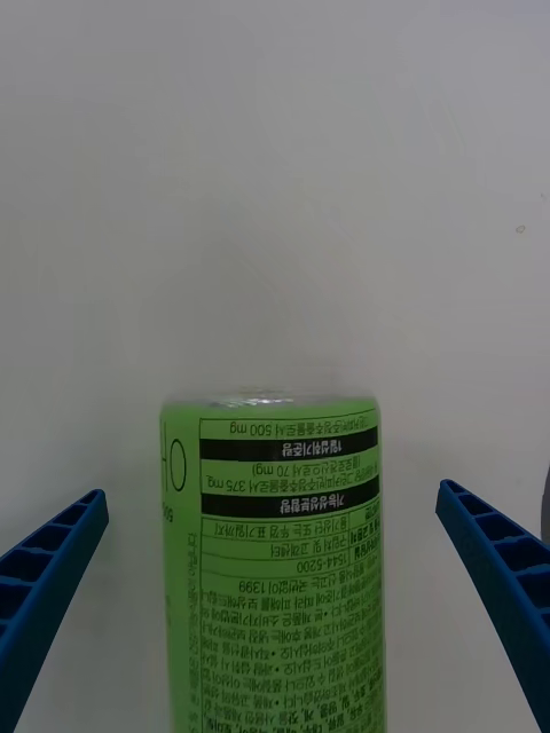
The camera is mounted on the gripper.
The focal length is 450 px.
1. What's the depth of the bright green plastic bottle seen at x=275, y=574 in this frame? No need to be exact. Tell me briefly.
Looks like 0.10 metres.
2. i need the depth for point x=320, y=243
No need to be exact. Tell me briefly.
Close to 0.18 metres.
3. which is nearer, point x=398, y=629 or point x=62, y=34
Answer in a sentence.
The closer one is point x=62, y=34.
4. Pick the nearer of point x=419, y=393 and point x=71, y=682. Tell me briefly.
Point x=71, y=682, by the look of it.
